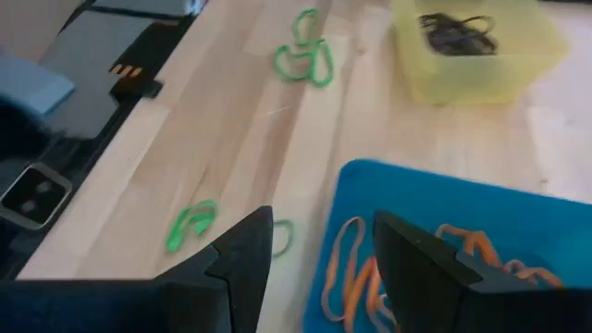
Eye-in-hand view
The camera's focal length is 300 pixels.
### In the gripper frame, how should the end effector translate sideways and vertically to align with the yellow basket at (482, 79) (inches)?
6.5 in to the right and 1.4 in up

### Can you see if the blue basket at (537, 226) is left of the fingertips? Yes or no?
no

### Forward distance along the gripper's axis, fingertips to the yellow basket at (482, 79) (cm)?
around 19.9 cm

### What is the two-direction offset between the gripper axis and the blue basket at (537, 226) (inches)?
6.1 in to the right and 2.1 in down

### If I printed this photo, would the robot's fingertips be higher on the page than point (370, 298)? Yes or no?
yes

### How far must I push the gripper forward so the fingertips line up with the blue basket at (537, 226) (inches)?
around 3.3 in

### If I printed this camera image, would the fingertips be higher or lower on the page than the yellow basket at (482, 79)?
lower

